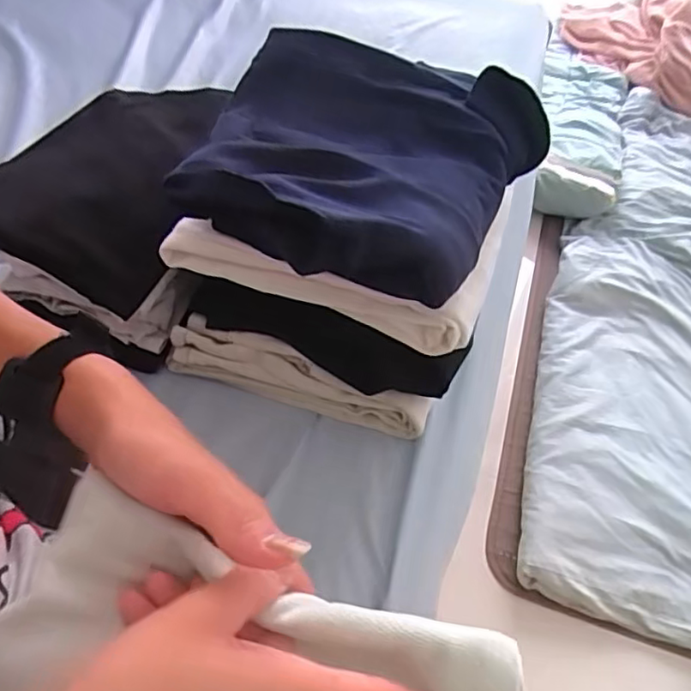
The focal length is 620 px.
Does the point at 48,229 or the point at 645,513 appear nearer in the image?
the point at 48,229

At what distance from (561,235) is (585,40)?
37.21 inches

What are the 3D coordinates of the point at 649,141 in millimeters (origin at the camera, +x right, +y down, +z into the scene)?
(786, -528, 1622)

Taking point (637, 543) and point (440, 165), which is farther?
point (637, 543)

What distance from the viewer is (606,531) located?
97.6cm

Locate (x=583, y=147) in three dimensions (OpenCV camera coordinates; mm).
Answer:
(547, -458, 1438)

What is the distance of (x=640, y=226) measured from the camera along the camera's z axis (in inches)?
55.66

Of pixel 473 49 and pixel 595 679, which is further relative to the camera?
pixel 473 49

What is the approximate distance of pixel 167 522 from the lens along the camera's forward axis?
0.29m

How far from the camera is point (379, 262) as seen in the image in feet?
1.31

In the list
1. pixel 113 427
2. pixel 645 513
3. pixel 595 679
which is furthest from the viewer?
pixel 645 513

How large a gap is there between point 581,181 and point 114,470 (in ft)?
4.25

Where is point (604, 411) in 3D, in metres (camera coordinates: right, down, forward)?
(0.451, 0.115, 1.098)

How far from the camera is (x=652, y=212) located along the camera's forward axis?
1.44 meters

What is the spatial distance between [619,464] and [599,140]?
2.668 feet

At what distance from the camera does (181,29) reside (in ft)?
3.38

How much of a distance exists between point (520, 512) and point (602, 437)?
0.21 meters

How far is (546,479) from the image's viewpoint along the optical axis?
101.9 centimetres

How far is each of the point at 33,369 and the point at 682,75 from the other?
181.3 cm

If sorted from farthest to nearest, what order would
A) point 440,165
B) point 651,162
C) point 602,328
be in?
point 651,162, point 602,328, point 440,165

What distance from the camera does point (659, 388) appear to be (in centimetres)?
116.1

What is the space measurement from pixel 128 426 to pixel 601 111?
5.505 feet

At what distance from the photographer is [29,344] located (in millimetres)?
336
